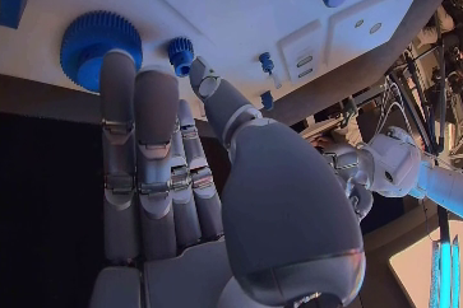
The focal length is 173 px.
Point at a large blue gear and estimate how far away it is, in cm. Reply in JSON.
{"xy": [86, 45], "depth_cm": 7.7}
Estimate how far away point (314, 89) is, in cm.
37.6
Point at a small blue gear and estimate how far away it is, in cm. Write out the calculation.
Pixel: (179, 51)
Endpoints: (169, 58), (195, 54)
Span in the image = sqrt((195 - 169)^2 + (58 - 54)^2) = 26 px
True span: about 2.0 cm
Distance from the camera = focal length * true span / span in the image = 173 * 2.0 / 26 = 13.3 cm
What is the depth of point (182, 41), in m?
0.126
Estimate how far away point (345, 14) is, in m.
0.151
